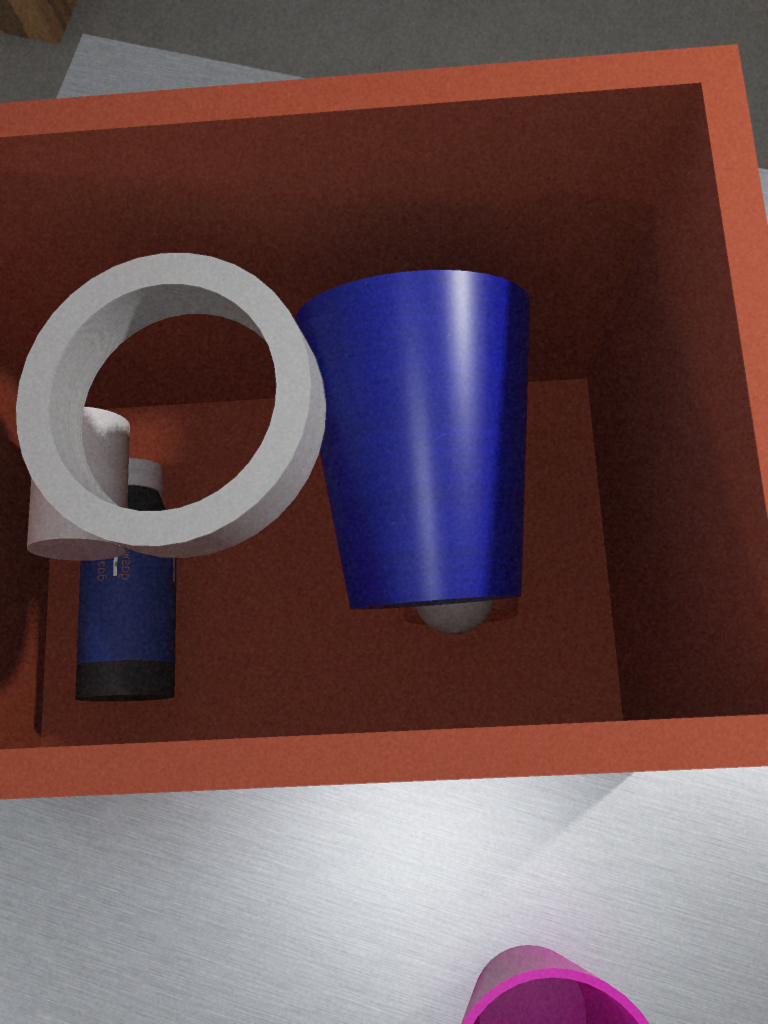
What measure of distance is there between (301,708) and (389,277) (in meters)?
0.225

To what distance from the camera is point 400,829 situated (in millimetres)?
429

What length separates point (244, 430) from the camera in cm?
47.9

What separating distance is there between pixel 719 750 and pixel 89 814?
0.321m

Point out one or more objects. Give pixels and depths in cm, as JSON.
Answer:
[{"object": "cup", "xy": [424, 434], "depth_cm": 29.8}]

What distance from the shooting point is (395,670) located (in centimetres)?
44.4

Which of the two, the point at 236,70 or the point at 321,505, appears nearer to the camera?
the point at 321,505

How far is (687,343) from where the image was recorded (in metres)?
0.294

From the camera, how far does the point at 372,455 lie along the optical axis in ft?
0.992

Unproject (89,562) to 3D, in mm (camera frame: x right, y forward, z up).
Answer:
(-134, 425, -23)

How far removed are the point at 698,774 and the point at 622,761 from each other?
0.232 meters

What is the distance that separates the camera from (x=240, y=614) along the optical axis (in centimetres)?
45.5

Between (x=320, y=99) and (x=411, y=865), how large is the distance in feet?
1.057

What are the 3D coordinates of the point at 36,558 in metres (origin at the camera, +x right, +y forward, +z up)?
(-0.169, 0.453, -0.023)

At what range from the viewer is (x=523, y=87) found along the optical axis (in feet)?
0.881

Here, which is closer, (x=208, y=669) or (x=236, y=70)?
(x=208, y=669)

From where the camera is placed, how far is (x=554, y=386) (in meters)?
0.475

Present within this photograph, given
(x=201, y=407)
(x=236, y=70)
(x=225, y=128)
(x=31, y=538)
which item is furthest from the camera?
(x=236, y=70)
